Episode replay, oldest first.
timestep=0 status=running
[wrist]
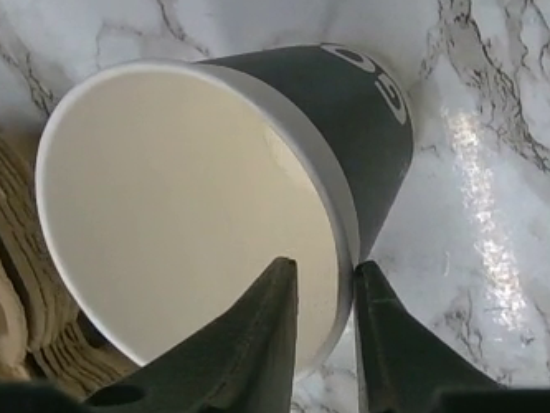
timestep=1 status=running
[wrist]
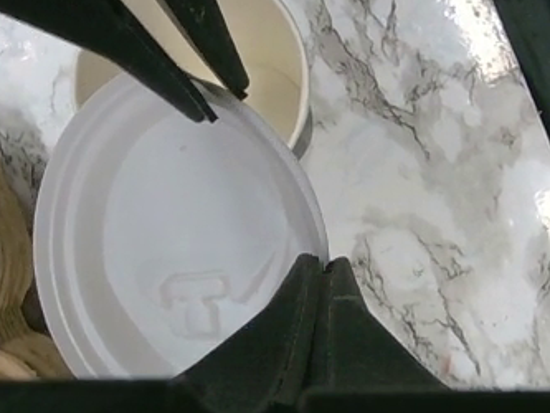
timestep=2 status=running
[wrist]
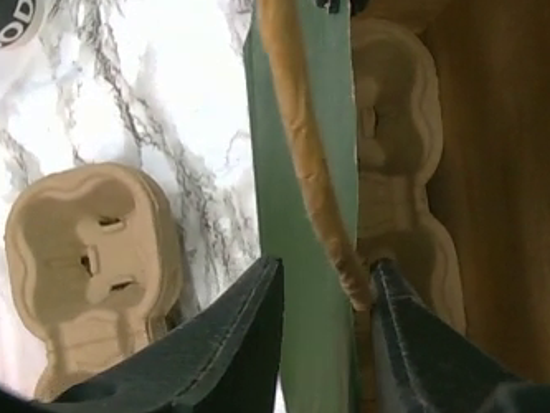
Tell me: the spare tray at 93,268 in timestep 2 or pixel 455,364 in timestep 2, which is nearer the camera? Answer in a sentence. Pretty sure it's pixel 455,364 in timestep 2.
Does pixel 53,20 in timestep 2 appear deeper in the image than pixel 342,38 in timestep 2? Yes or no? yes
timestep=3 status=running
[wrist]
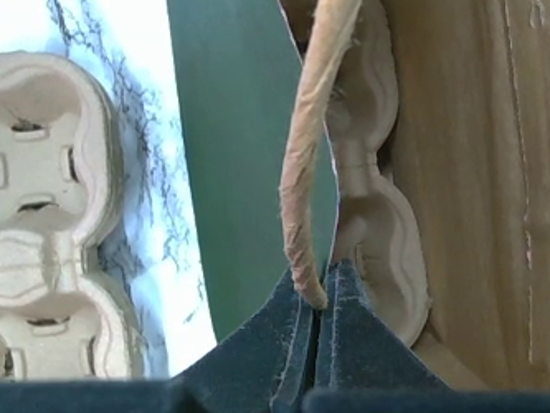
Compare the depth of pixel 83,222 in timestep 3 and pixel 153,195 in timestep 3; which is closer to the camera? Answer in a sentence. Pixel 83,222 in timestep 3 is nearer.
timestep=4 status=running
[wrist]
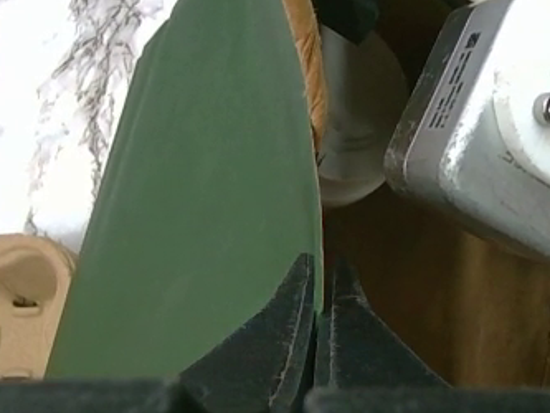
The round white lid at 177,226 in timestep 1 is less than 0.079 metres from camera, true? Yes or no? no
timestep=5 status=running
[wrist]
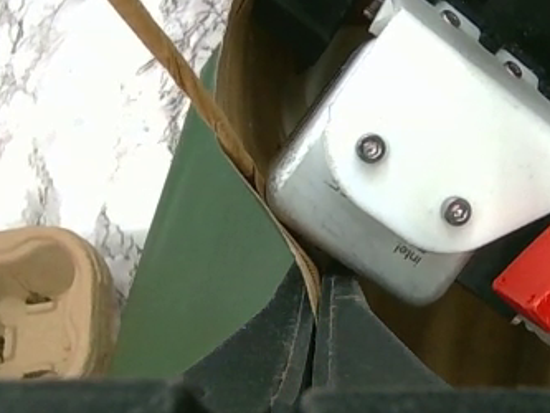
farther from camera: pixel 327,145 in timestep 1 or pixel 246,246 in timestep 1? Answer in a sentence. Pixel 327,145 in timestep 1 is deeper.
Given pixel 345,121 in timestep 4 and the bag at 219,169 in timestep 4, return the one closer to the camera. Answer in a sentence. It looks like the bag at 219,169 in timestep 4 is nearer.
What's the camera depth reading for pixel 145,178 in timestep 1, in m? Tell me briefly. Looks like 0.174 metres.
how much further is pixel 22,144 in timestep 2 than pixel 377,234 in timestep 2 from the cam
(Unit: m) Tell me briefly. Approximately 0.147 metres.
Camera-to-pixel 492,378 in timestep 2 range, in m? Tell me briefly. 0.079 metres.
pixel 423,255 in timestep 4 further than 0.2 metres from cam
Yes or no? yes
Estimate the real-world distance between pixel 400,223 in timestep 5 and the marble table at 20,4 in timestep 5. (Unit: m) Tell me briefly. About 0.502 metres, straight-line.
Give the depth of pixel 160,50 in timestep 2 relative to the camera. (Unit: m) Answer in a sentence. The camera is 0.477 metres from pixel 160,50 in timestep 2.
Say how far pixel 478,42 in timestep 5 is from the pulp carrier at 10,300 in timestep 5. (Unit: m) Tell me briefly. About 0.341 metres apart.
